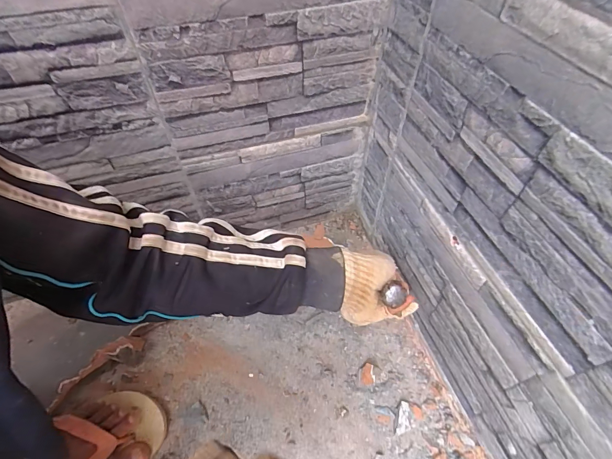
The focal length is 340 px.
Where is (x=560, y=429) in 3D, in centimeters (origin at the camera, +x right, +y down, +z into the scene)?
(20.4, 16.0, 26.8)

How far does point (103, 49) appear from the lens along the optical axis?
293mm

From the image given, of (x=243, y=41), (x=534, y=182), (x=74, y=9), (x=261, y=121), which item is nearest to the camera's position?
(x=534, y=182)

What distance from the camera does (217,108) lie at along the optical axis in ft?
1.220

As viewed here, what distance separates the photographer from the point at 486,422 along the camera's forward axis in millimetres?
367

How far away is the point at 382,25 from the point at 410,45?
0.167 feet

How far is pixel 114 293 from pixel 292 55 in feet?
0.939

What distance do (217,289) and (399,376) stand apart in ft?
0.951

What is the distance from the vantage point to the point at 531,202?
0.242 meters

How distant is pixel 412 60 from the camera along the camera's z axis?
0.330m

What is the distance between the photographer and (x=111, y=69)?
0.308 m

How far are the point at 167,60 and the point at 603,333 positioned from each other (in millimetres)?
407

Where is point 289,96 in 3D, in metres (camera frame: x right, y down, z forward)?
(-0.020, -0.154, 0.387)

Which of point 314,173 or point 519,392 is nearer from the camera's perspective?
point 519,392

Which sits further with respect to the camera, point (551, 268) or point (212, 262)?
point (212, 262)

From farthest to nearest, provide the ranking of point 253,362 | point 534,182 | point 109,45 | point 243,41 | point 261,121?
point 253,362
point 261,121
point 243,41
point 109,45
point 534,182

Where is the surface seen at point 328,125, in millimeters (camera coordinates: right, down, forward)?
(30, -136, 438)

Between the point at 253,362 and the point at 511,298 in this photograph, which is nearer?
the point at 511,298

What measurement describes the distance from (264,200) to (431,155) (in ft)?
0.840

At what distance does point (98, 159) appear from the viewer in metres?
0.375

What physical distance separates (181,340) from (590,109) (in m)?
0.512

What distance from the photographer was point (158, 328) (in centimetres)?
50.0

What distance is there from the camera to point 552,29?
19.8 cm
